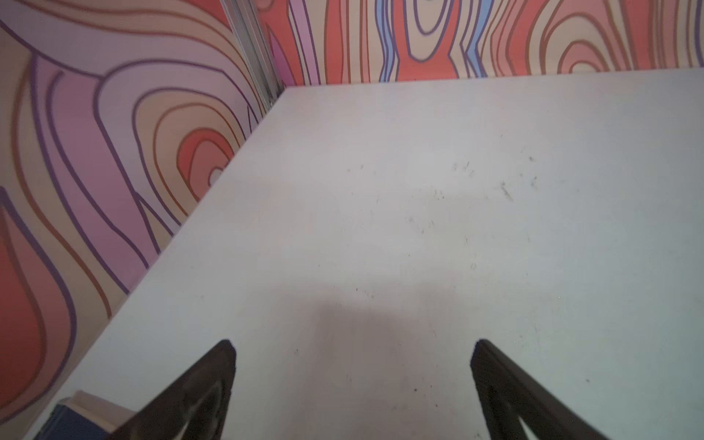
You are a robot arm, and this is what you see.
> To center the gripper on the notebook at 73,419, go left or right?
Left!
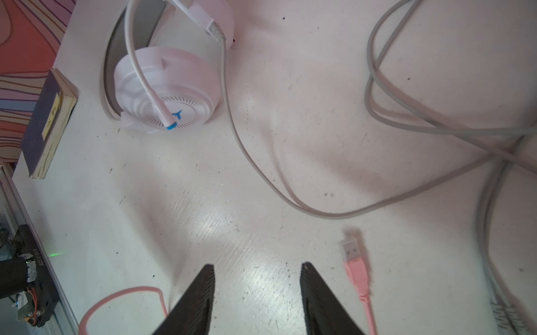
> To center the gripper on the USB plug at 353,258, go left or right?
Right!
